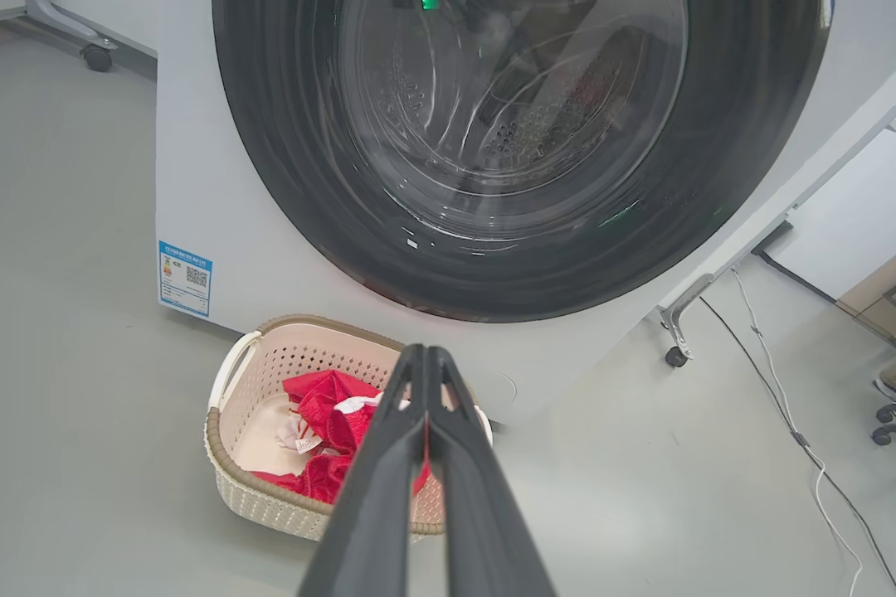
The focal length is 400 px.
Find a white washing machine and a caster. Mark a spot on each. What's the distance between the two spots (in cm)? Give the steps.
White washing machine: pixel (452, 167), depth ≈ 41.7 cm
Caster: pixel (98, 59), depth ≈ 90.5 cm
Difference across the image ≈ 92.1 cm
Depth difference = 90.5 − 41.7 = 48.8 cm
Total distance = √(difference across the image² + depth difference²) = √(92.1² + 48.8²) = 104.2 cm
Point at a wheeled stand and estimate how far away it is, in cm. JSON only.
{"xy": [677, 357], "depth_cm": 110.6}
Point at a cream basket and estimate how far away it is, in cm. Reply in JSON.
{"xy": [297, 345], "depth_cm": 49.3}
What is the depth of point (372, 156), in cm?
40.2
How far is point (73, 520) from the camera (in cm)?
37.3
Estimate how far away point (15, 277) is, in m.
0.507
